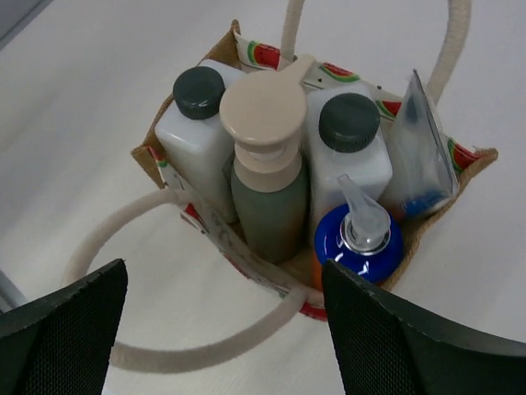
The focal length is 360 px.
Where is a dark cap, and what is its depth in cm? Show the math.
Location: (348, 117)
Endpoints: (319, 122), (379, 122)
Span in the image = 379 − 319 = 60 px
True span ≈ 3.4 cm
Distance from the camera = focal length × true span / span in the image = 360 × 3.4 / 60 = 20.4 cm
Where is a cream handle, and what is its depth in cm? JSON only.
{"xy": [459, 30], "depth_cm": 17.8}
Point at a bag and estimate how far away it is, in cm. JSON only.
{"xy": [288, 279], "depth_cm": 35.0}
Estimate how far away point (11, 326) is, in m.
0.081
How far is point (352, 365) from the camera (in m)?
0.114
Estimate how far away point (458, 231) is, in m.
0.352
